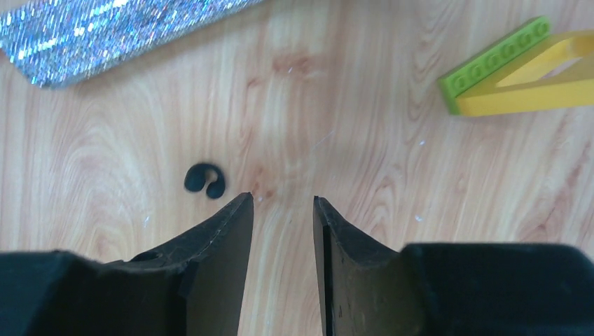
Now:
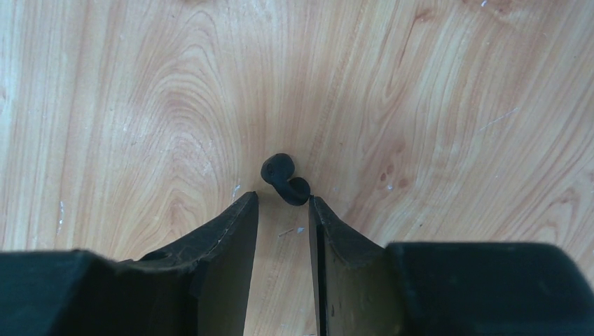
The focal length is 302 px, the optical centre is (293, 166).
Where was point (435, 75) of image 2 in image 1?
[271, 118]
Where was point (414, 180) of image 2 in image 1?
[276, 191]
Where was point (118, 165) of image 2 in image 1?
[48, 219]
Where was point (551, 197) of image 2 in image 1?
[375, 185]
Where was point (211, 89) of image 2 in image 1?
[113, 152]
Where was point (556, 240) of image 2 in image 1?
[388, 214]
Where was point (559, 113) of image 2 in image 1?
[361, 129]
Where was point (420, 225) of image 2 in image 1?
[290, 221]
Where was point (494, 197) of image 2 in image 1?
[336, 192]
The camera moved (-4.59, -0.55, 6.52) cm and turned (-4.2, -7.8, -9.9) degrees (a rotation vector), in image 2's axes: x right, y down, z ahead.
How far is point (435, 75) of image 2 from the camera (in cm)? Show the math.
In image 1: (271, 118)
Lens distortion: small
Corrected for the turn = (271, 118) rotated by (4.2, 7.8, 9.9) degrees = (323, 95)
Disparity in x = 323 - 435 = -112 px
Pixels from centre = 323 - 293 = 30 px
Depth = (focal length * move right - pixels from centre * move ahead) / disparity = (302 * (-4.59) - 30 * 6.52) / (-112) = (-1386.18 - 195.6) / (-112) = -1581.78 / (-112) = 14.1 cm
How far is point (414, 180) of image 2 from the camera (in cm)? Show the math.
In image 1: (276, 191)
Lens distortion: small
Corrected for the turn = (276, 191) rotated by (4.2, 7.8, 9.9) degrees = (315, 169)
Disparity in x = 315 - 414 = -99 px
Pixels from centre = 315 - 293 = 22 px
Depth = (focal length * move right - pixels from centre * move ahead) / disparity = (302 * (-4.59) - 22 * 6.52) / (-99) = (-1386.18 - 143.44) / (-99) = -1529.62 / (-99) = 15.5 cm
